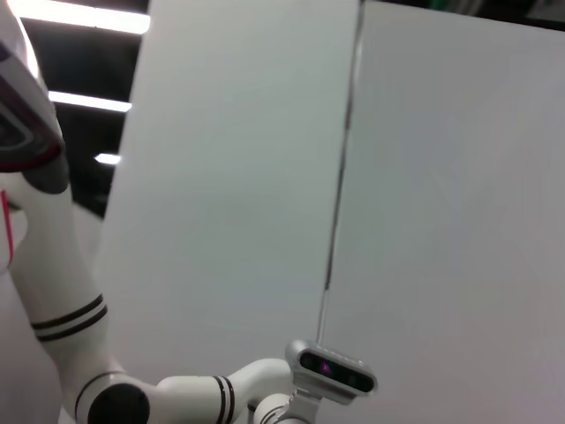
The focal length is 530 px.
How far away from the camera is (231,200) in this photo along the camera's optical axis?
2.908 ft

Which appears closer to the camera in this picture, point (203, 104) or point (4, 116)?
point (4, 116)

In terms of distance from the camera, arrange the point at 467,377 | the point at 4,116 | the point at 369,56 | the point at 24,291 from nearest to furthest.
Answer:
the point at 4,116 < the point at 24,291 < the point at 467,377 < the point at 369,56

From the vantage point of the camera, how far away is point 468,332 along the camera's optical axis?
0.821 m

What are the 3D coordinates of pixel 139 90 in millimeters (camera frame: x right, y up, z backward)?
(-259, 216, -939)

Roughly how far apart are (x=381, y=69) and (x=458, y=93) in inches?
5.32

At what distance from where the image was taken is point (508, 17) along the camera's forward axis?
3.076m

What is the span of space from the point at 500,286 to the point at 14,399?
8.962 ft

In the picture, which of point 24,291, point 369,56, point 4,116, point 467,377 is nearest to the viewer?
point 4,116

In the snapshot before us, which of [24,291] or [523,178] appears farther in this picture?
[523,178]

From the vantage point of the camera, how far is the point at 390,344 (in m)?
0.818

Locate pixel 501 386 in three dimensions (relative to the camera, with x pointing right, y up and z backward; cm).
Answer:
(31.7, -25.6, -80.2)

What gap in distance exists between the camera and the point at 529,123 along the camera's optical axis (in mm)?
895

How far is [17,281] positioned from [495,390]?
665 mm

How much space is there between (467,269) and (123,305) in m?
0.546

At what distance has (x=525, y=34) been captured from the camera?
36.62 inches

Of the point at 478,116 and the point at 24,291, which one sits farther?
the point at 478,116

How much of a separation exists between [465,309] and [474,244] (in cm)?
10.4

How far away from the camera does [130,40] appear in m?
3.958

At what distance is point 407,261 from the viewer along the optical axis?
848 mm

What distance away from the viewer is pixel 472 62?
920mm

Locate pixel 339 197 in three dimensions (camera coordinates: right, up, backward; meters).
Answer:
(0.084, 0.027, -0.878)

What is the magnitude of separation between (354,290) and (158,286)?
0.313 m
